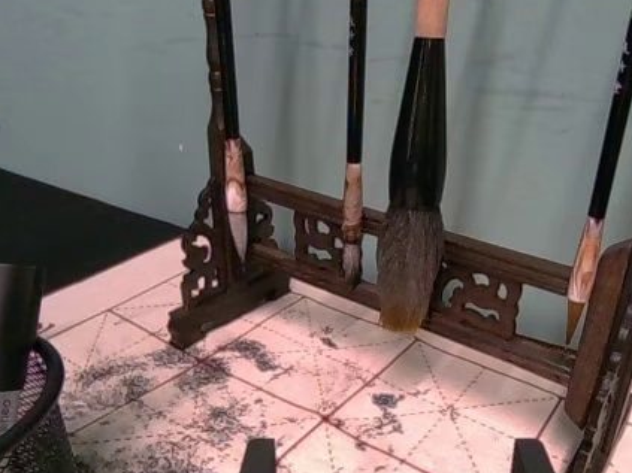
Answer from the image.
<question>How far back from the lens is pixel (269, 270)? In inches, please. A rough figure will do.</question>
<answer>roughly 16 inches</answer>
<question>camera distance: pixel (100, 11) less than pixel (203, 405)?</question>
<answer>nope</answer>
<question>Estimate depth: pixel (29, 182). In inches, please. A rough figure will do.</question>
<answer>roughly 26 inches</answer>
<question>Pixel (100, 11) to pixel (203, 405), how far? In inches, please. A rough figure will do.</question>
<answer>roughly 15 inches</answer>
